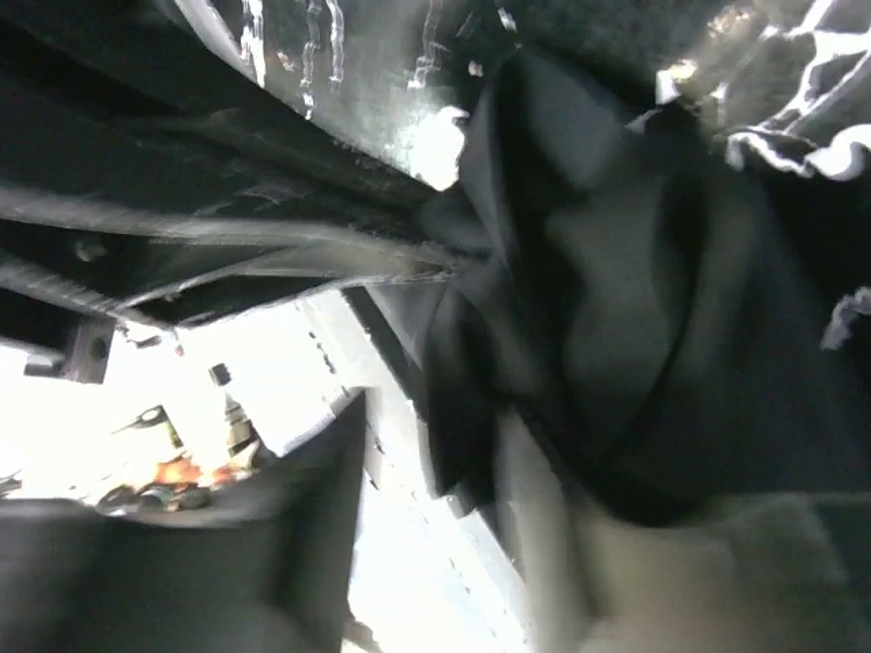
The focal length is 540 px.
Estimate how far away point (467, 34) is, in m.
0.113
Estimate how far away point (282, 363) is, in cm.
39.0
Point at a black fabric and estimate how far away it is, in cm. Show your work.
Position in the image: (636, 309)
Edges: (451, 283), (810, 290)
Apparent size = sqrt((810 - 451)^2 + (290 - 283)^2) = 359 px
True size: about 7.3 cm
Distance from the camera = focal length * true size / apparent size = 540 * 7.3 / 359 = 11.0 cm
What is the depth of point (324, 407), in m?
0.348
